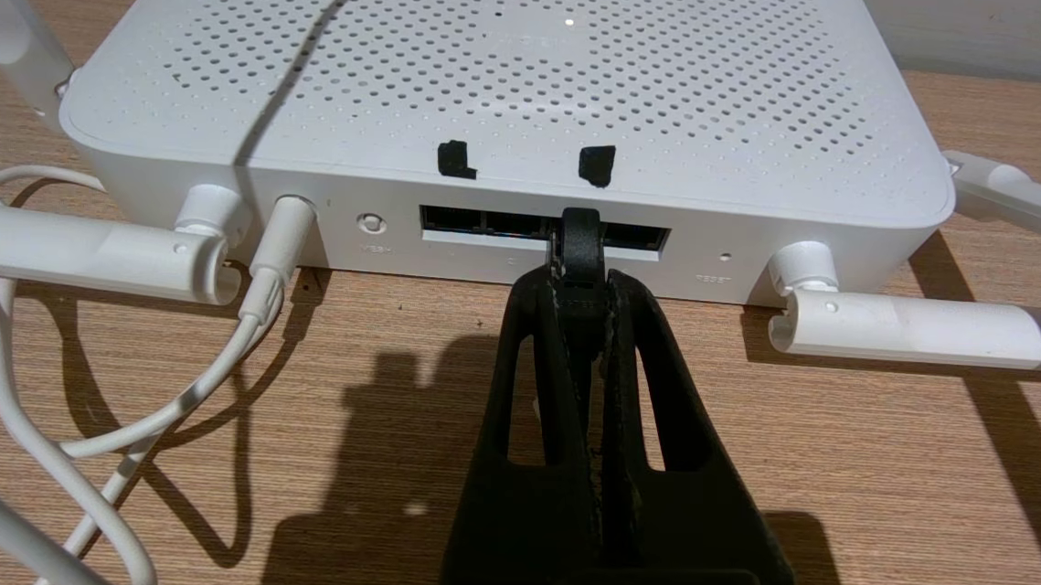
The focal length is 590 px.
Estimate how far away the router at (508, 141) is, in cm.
14.7
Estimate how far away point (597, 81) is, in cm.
15.6
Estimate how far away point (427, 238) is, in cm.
15.5
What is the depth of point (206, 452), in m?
0.142
